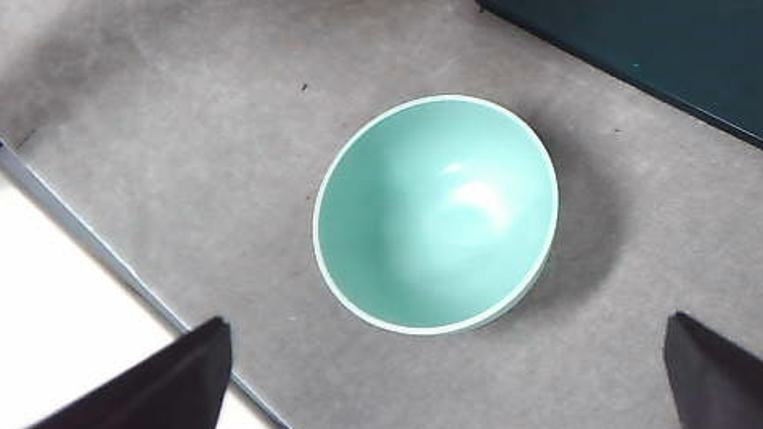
the depth at the bowl at (436, 212)? Report lengths in cm. Digits only.
=> 39.4
How far left or right should I steer the arm to line up with the bowl at (436, 212)? Report lengths in cm. Digits only. Count right as positive.
=> -0.7
